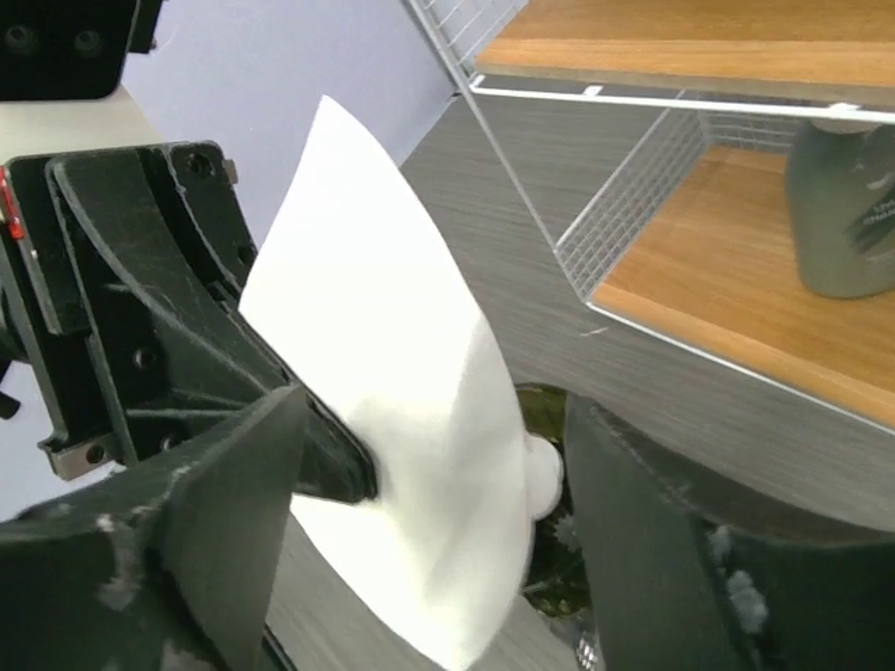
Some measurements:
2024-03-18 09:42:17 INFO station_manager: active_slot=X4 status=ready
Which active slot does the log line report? The active slot is X4.
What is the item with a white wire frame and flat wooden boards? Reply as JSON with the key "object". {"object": "shelf"}
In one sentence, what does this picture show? It shows a close view of a black gripper at a smooth, pointed white object, with a wood-and-wire shelf nearby.
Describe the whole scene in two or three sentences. A black gripper is in front of a smooth white object with pointed ends, above a grey wood-grain surface. To the right is a white wire shelf unit with wooden boards, and a grey-green container stands on the lower board. A dark green round item is partly hidden behind the white object.
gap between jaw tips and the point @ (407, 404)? 0.006 metres
